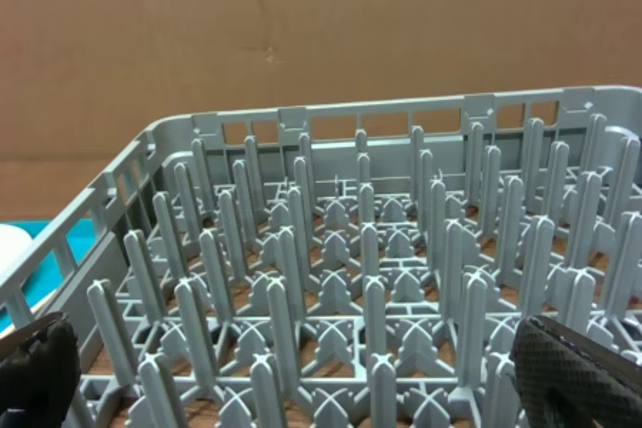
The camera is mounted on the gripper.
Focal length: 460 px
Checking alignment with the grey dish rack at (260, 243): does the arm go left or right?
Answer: Left.
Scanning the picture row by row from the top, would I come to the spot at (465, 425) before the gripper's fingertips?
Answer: No.
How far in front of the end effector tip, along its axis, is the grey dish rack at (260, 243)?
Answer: 28.3 cm.
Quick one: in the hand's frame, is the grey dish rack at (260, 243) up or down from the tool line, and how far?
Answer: Down: 16.5 cm.
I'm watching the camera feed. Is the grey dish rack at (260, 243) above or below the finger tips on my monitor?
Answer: Above.
